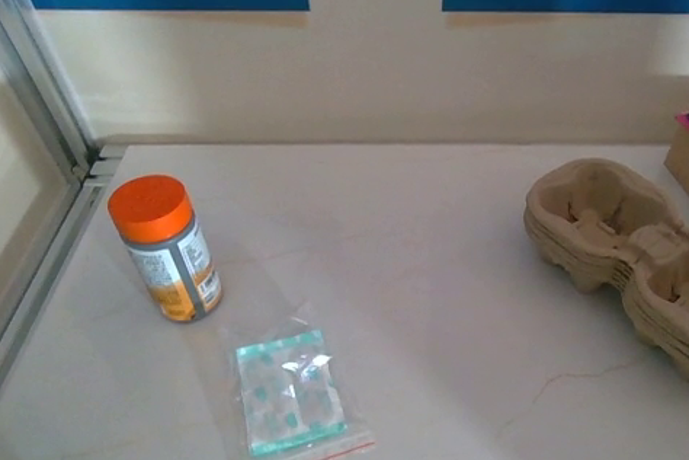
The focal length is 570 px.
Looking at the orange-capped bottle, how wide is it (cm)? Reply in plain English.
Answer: Looks like 5.0 centimetres.
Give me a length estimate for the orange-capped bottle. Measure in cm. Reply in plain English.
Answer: Looks like 11.6 centimetres.
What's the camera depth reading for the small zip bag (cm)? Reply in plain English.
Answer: The depth is 41.1 centimetres.
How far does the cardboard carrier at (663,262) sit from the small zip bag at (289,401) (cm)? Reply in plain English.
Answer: Straight line: 29.1 centimetres.
